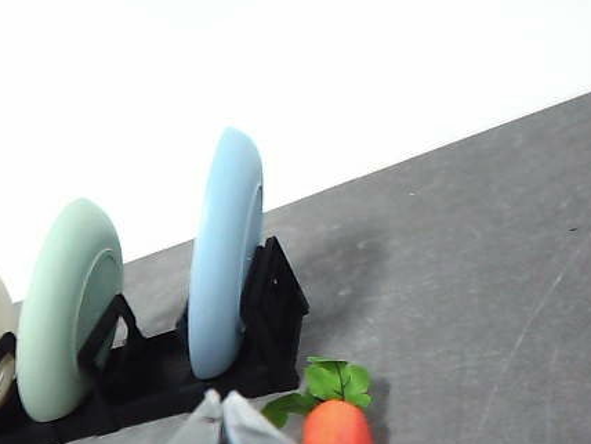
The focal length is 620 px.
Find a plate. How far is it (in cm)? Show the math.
Location: (79, 267)
Opposite edges: (31, 417), (100, 211)
Size in pixels = sqrt((100 - 31)**2 + (417 - 211)**2) = 217 px
Actual size ~ 17.6 cm
Depth = focal length * actual size / size in pixels = 620 * 17.6 / 217 = 50.3 cm
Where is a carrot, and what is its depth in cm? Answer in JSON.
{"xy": [337, 439], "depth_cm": 36.0}
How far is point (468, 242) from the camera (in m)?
0.54
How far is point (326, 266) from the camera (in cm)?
62.5
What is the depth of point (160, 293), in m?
0.76
